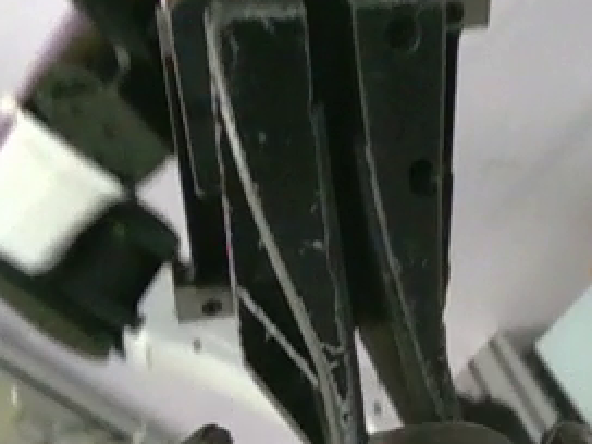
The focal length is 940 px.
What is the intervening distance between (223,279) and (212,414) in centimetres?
67.5

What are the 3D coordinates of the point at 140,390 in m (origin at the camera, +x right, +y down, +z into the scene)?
(-0.147, 0.162, 0.902)

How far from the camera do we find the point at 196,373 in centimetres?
59.2

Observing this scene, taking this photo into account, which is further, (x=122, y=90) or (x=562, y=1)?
(x=562, y=1)

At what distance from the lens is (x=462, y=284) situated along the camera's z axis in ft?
2.933

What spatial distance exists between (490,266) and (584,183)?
0.117 meters

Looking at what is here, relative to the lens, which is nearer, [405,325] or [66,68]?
[405,325]

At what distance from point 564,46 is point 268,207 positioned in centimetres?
68.0

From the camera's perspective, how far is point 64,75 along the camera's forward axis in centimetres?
35.6

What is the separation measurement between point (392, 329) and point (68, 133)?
21.0cm

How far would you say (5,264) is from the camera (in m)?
0.539

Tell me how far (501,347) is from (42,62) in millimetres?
614

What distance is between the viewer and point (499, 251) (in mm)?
883

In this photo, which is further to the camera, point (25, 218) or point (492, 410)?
point (492, 410)

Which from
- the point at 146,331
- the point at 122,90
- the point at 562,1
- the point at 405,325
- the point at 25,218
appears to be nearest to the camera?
the point at 405,325

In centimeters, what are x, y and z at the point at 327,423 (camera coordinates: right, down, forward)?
(0.8, 4.8, 21.9)

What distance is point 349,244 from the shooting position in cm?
23.4

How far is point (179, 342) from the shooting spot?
0.564 meters

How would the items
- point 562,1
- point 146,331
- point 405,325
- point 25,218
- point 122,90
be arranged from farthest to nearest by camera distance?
point 562,1, point 146,331, point 25,218, point 122,90, point 405,325

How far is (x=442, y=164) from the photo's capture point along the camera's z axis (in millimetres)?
221

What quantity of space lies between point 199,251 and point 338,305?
6.2 centimetres

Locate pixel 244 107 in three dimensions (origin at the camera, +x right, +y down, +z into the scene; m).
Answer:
(-0.011, -0.024, 0.211)

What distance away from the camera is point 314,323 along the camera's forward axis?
207mm
